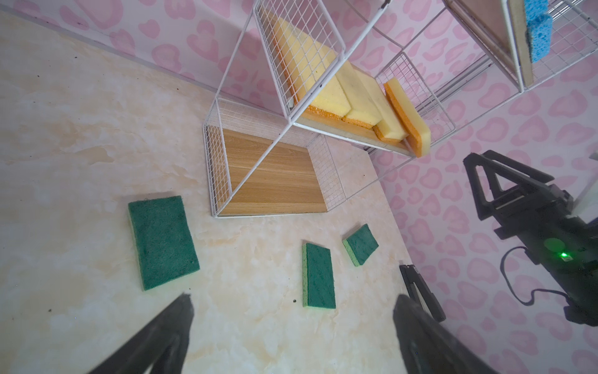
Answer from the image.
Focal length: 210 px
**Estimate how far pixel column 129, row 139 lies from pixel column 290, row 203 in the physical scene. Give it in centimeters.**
Roughly 31.9 cm

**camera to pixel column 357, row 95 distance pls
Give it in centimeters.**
Roughly 27.6 cm

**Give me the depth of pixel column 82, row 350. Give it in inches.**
Roughly 8.9 in

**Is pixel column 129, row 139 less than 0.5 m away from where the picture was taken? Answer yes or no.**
Yes

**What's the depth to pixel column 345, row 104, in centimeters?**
Roughly 24.1 cm

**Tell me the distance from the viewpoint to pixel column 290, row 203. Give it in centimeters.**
Roughly 48.3 cm

